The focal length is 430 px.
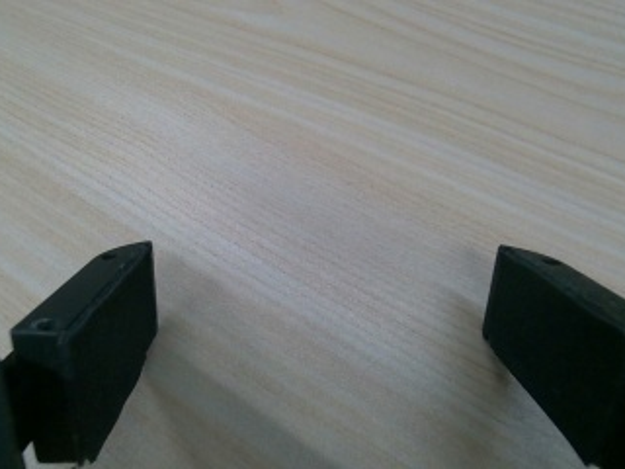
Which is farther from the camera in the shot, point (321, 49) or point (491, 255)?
point (321, 49)

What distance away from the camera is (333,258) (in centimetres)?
11.5

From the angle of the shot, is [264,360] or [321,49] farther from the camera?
[321,49]

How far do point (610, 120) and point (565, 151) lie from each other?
23 mm

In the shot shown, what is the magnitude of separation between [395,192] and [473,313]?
0.130 feet

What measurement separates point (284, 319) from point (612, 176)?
0.107 m

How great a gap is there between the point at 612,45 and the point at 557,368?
0.479ft

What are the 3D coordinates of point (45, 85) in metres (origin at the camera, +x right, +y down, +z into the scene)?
(-0.093, -0.052, 0.140)

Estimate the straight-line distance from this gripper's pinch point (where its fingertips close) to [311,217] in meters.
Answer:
0.014

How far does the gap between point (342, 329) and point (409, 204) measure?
0.042 meters

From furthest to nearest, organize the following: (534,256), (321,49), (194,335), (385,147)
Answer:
(321,49) > (385,147) > (194,335) > (534,256)

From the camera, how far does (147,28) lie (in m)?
0.156

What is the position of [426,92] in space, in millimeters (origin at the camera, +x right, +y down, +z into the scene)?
(38, -48, 147)

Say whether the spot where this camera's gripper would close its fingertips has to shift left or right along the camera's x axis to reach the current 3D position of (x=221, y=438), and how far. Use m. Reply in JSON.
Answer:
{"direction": "left", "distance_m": 0.020}

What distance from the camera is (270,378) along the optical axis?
100 millimetres

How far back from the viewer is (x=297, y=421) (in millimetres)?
96

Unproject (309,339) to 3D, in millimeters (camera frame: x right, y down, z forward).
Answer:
(-1, 26, 105)

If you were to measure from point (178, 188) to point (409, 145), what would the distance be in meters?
0.072

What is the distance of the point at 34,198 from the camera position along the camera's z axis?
11.8cm

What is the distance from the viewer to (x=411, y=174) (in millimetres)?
130

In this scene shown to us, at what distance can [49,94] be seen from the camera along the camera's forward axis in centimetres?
13.7

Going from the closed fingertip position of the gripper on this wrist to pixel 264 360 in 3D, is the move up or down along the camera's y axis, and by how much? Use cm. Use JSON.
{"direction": "down", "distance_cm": 2.4}

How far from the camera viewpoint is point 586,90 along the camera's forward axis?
0.151m

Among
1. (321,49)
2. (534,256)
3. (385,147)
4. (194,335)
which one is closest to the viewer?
(534,256)

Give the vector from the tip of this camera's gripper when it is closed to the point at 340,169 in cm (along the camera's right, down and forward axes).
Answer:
(0.9, -2.6, 1.7)

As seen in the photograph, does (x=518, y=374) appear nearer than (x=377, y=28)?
Yes

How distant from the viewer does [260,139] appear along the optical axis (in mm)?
133
